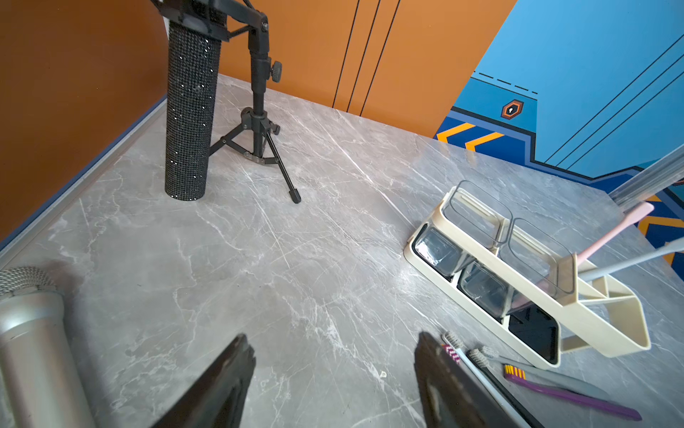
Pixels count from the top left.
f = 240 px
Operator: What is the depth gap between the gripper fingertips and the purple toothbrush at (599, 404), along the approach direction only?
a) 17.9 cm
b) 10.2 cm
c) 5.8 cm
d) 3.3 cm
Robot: b)
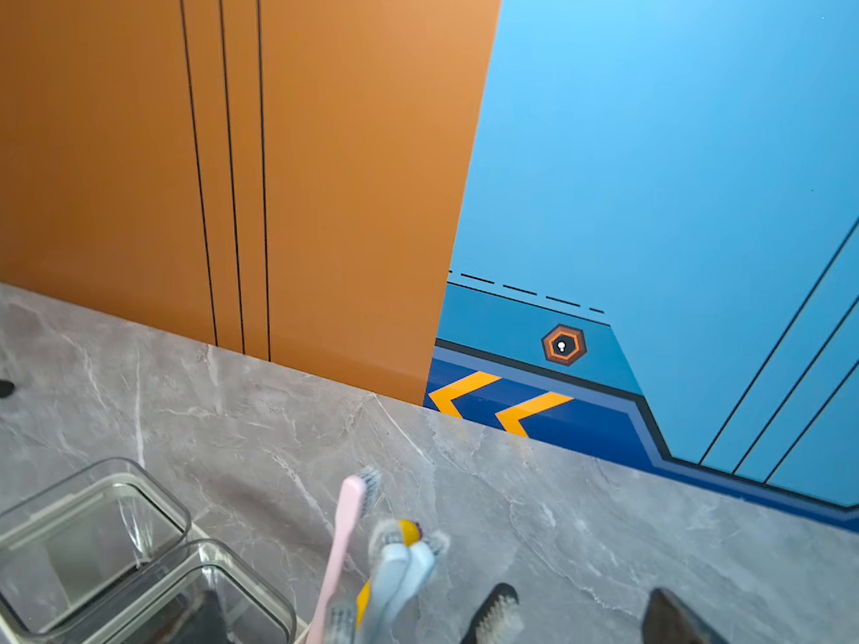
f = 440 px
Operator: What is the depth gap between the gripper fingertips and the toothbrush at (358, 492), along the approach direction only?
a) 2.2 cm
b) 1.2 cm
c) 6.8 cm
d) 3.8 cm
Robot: c)
